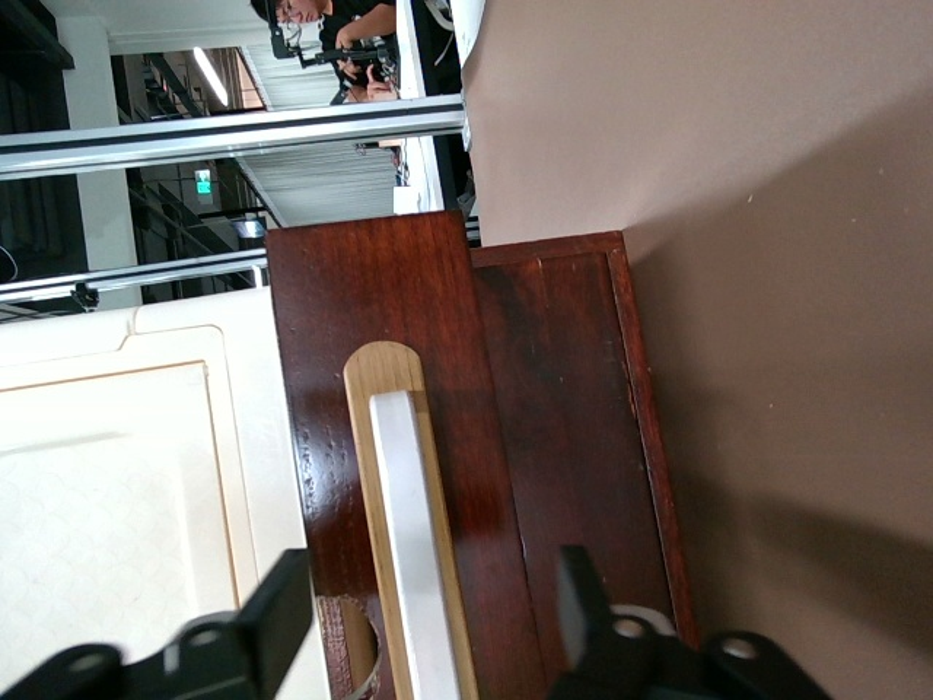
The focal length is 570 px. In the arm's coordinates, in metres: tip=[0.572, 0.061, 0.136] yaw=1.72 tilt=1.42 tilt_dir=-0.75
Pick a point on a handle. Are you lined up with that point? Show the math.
Handle: pixel (408, 511)
Spot straight below the gripper: (855, 452)
Offset right in the picture ≈ -0.013 m
Offset up in the picture ≈ -0.005 m
Picture right, in the arm's axes = (cos(yaw), sin(yaw)) = (cos(1.72), sin(1.72)) = (-0.149, 0.989)
Picture up, in the arm's axes = (-sin(yaw), cos(yaw)) = (-0.989, -0.149)
Move = offset right * picture right + offset up * picture up = -0.013 * (-0.149, 0.989) + (-0.005) * (-0.989, -0.149) = (0.007, -0.012) m
Goal = tip + move = (0.572, 0.061) + (0.007, -0.012) = (0.579, 0.049) m
Length of the move = sqrt(0.007^2 + (-0.012)^2) = 0.014 m
Lined up (within 0.02 m)? 0.014 < 0.02, so yes
